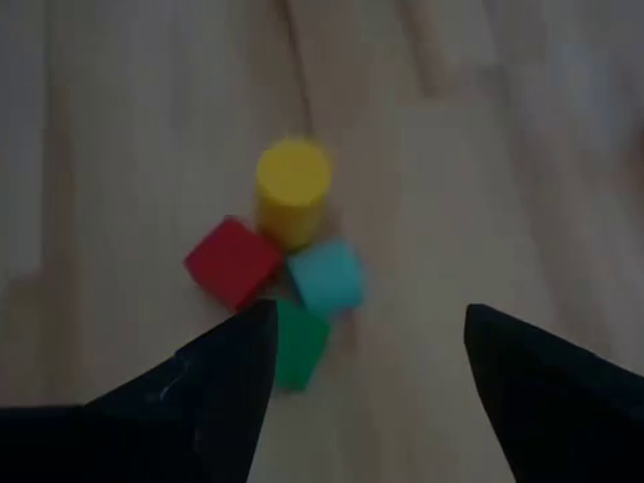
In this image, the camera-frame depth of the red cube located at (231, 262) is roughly 18.5 cm.
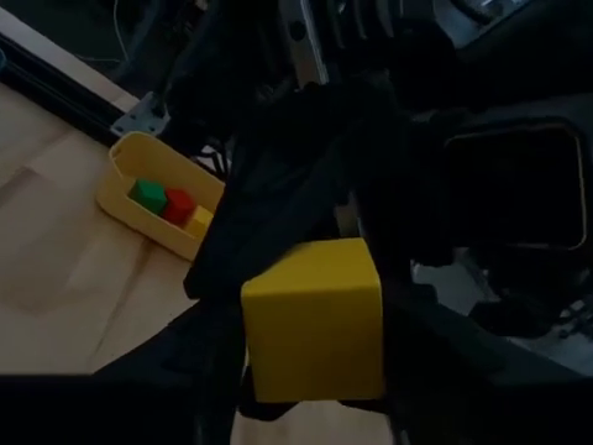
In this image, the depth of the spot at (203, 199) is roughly 47.3 cm.
